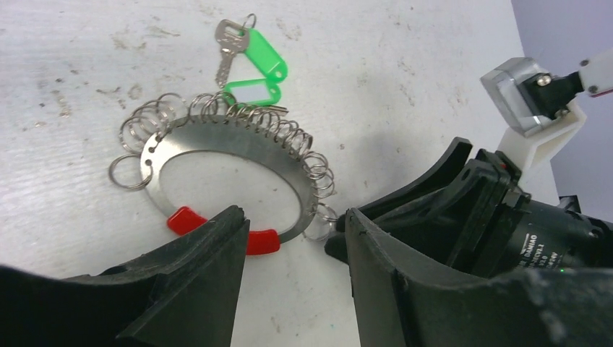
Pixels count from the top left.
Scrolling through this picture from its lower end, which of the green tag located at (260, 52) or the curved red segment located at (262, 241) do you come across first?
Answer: the curved red segment
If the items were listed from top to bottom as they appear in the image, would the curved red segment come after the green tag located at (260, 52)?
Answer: yes
